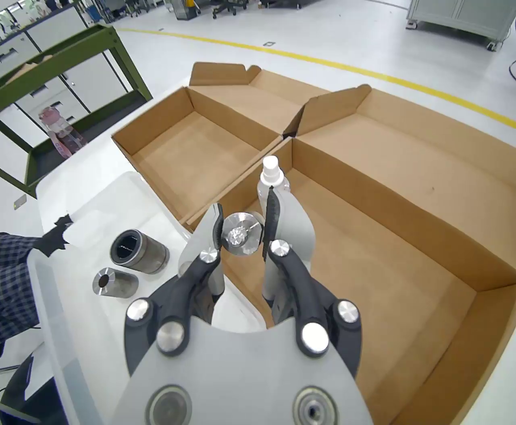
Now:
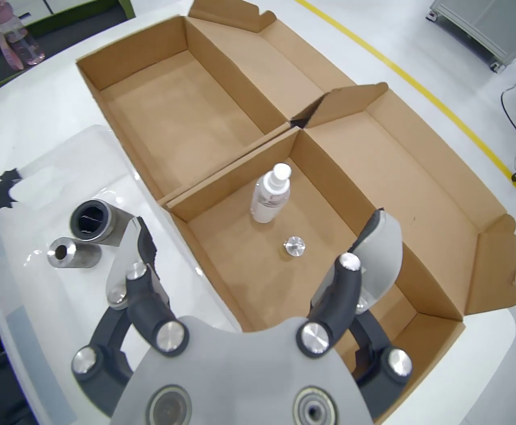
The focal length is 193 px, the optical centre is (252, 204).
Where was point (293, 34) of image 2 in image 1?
[277, 75]
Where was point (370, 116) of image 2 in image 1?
[363, 116]
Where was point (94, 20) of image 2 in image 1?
[125, 111]
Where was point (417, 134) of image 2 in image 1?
[413, 117]
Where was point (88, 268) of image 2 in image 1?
[126, 298]
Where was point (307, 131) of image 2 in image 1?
[299, 138]
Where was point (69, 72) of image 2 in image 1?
[107, 146]
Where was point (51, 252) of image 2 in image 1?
[95, 282]
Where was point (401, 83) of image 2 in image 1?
[400, 90]
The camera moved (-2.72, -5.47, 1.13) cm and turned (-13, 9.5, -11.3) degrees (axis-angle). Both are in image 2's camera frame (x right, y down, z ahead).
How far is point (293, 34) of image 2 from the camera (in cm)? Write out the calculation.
Same point in image 1: (277, 75)
Lens distortion: too large to triangulate
Depth ≈ 44.4 cm
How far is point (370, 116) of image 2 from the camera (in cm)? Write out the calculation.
Same point in image 1: (363, 116)
Lens distortion: too large to triangulate
Depth ≈ 36.6 cm
